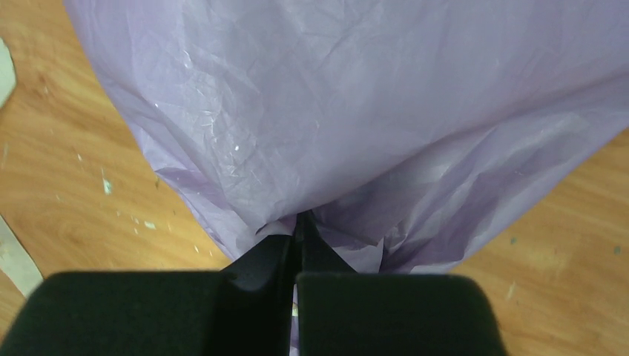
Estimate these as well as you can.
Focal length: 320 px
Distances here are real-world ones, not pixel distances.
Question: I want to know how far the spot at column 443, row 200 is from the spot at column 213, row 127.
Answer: 0.116 m

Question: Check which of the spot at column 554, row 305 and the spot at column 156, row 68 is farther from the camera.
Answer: The spot at column 554, row 305

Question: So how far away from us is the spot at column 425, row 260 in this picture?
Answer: 0.166 m

